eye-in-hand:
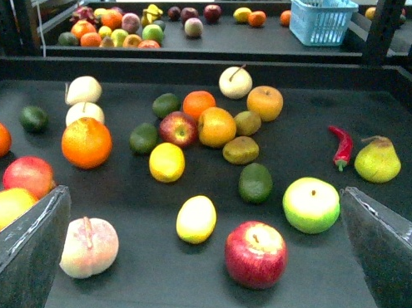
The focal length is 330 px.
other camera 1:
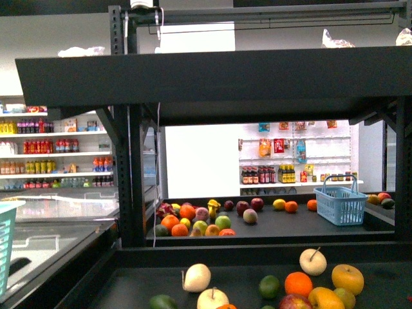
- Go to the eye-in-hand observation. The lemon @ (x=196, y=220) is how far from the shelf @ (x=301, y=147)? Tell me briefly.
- Measured in 3D, the distance from the shelf @ (x=301, y=147) to the lemon @ (x=196, y=220) is 35.0 cm.
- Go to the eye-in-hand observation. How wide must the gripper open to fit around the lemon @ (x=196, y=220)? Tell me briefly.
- The lemon @ (x=196, y=220) is approximately 6.0 cm in width.
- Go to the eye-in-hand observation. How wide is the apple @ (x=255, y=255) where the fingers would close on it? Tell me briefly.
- From the image, the width of the apple @ (x=255, y=255) is estimated at 8.1 cm.
